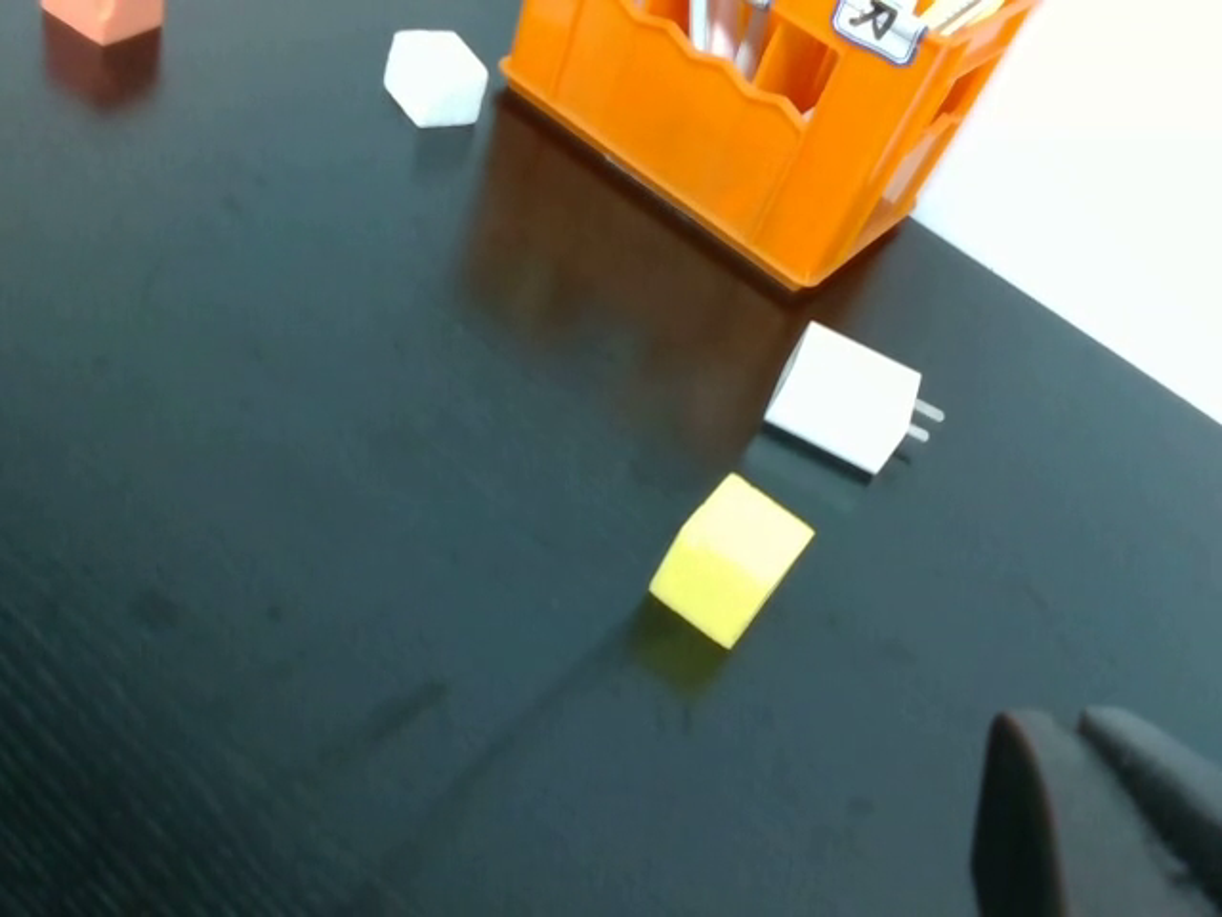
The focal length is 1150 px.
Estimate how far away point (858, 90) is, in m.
0.501
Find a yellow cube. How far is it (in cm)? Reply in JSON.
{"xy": [730, 558], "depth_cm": 37.8}
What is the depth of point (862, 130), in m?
0.509
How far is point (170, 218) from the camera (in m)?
0.443
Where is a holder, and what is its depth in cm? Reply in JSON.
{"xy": [726, 134], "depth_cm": 54.4}
